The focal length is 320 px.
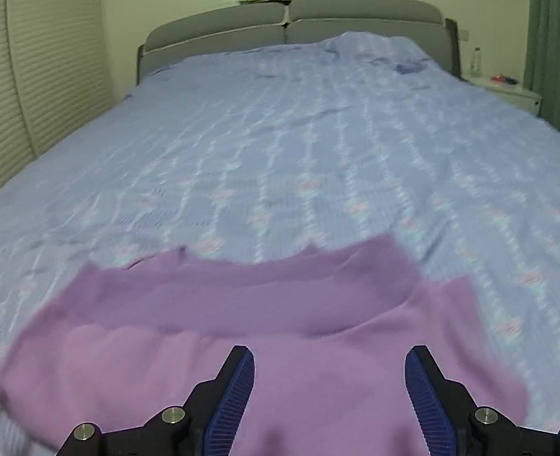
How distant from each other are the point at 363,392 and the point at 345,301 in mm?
75

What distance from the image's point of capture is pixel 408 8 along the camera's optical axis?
140.9 centimetres

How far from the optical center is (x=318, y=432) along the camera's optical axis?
0.15 metres

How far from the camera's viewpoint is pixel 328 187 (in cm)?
37.1

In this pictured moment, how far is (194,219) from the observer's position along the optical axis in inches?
13.81

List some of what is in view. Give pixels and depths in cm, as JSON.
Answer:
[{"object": "bedspread", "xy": [378, 165], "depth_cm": 40.0}, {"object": "grey headboard", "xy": [293, 23], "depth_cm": 152.1}, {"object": "white nightstand", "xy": [510, 92], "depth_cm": 147.1}]

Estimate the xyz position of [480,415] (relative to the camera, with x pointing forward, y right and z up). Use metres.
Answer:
(0.060, 0.050, -0.047)

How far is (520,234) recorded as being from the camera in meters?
0.27

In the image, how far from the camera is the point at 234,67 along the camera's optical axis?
4.205 feet

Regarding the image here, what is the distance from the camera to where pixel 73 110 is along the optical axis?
5.492 feet

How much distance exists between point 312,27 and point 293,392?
5.770ft

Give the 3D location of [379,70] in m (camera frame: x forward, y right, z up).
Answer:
(0.958, 0.308, 0.533)

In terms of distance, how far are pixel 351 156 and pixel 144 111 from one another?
79.2cm

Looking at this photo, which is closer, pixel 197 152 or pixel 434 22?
pixel 197 152

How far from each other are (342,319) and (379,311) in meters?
0.03

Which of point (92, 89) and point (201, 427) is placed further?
point (92, 89)

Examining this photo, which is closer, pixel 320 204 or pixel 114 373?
pixel 114 373

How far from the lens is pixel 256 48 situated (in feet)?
5.09
